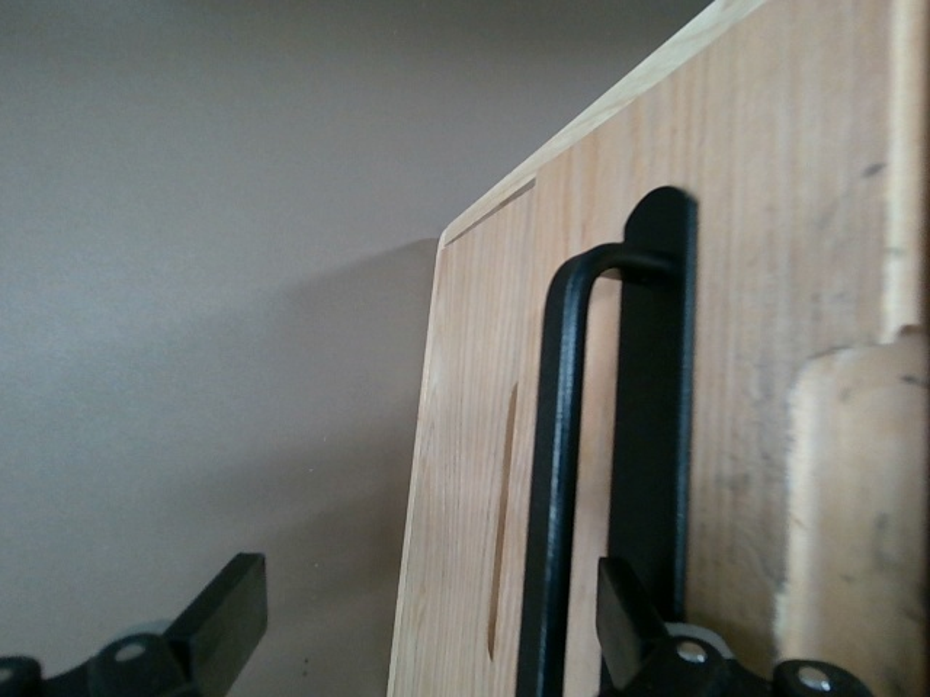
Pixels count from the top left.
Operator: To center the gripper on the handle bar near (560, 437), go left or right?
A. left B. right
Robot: B. right
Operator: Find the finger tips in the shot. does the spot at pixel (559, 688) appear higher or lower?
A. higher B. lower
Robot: B. lower
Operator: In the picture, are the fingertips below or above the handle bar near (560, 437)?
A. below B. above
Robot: A. below
